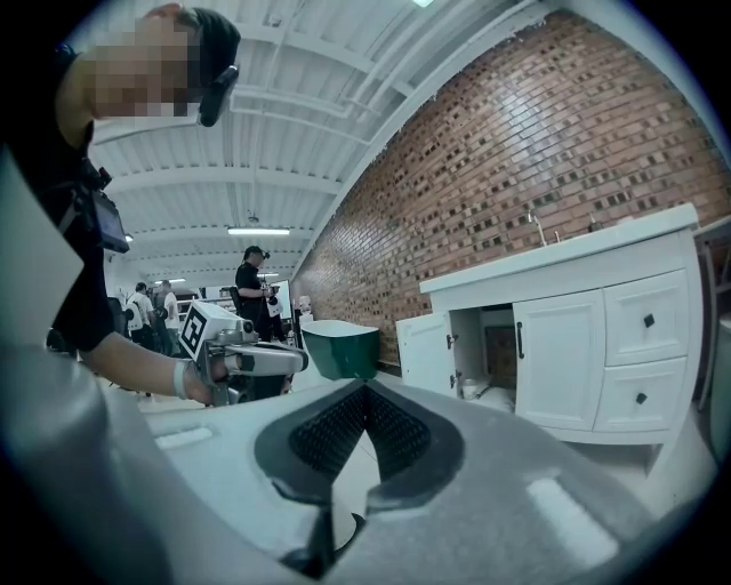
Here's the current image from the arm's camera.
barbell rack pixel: Not found.
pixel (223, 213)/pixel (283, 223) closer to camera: pixel (223, 213)
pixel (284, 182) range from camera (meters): 2.22
